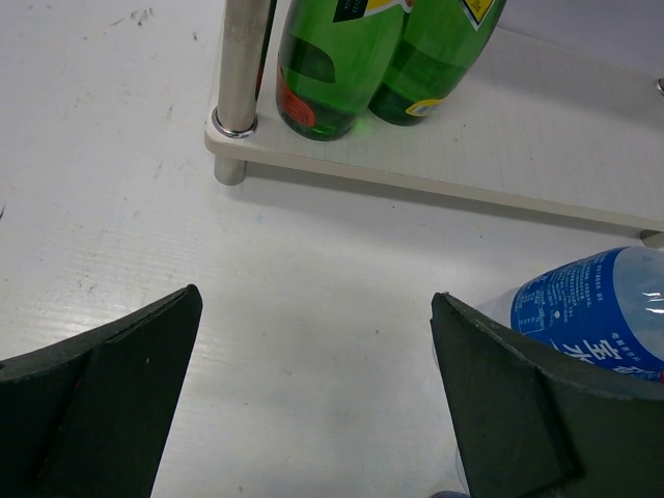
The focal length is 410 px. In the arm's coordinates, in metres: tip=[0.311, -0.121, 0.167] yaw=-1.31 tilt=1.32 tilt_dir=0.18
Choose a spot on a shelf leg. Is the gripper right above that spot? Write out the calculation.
Shelf leg: pixel (229, 170)
Going straight down, the gripper lands at: (252, 364)
Error right in the picture ≈ -0.034 m
Error up in the picture ≈ 0.140 m
Picture right, in the arm's axes = (cos(yaw), sin(yaw)) = (cos(-1.31), sin(-1.31)) = (0.258, -0.966)
Picture up, in the arm's axes = (-sin(yaw), cos(yaw)) = (0.966, 0.258)
Move = error right × picture right + error up × picture up = -0.034 × (0.258, -0.966) + 0.140 × (0.966, 0.258) = (0.126, 0.069) m
Goal = tip + move = (0.311, -0.121) + (0.126, 0.069) = (0.437, -0.052) m
Distance to move = √(0.126² + 0.069²) = 0.144 m
Lined up (within 0.02 m)? 0.144 ≥ 0.02, so no
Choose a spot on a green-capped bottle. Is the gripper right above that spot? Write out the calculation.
Green-capped bottle: pixel (339, 44)
Going straight down, the gripper lands at: (252, 364)
Error right in the picture ≈ 0.011 m
Error up in the picture ≈ 0.144 m
Picture right, in the arm's axes = (cos(yaw), sin(yaw)) = (cos(-1.31), sin(-1.31)) = (0.258, -0.966)
Picture up, in the arm's axes = (-sin(yaw), cos(yaw)) = (0.966, 0.258)
Move = error right × picture right + error up × picture up = 0.011 × (0.258, -0.966) + 0.144 × (0.966, 0.258) = (0.142, 0.027) m
Goal = tip + move = (0.311, -0.121) + (0.142, 0.027) = (0.453, -0.094) m
Distance to move = √(0.142² + 0.027²) = 0.145 m
Lined up (within 0.02 m)? 0.145 ≥ 0.02, so no
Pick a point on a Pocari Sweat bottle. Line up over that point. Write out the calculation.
Pocari Sweat bottle: pixel (596, 308)
Going straight down, the gripper lands at: (252, 364)
Error right in the picture ≈ 0.140 m
Error up in the picture ≈ 0.011 m
Picture right, in the arm's axes = (cos(yaw), sin(yaw)) = (cos(-1.31), sin(-1.31)) = (0.258, -0.966)
Picture up, in the arm's axes = (-sin(yaw), cos(yaw)) = (0.966, 0.258)
Move = error right × picture right + error up × picture up = 0.140 × (0.258, -0.966) + 0.011 × (0.966, 0.258) = (0.047, -0.132) m
Goal = tip + move = (0.311, -0.121) + (0.047, -0.132) = (0.358, -0.253) m
Distance to move = √(0.047² + (-0.132)²) = 0.140 m
Lined up before moving (within 0.02 m)? 0.140 ≥ 0.02, so no
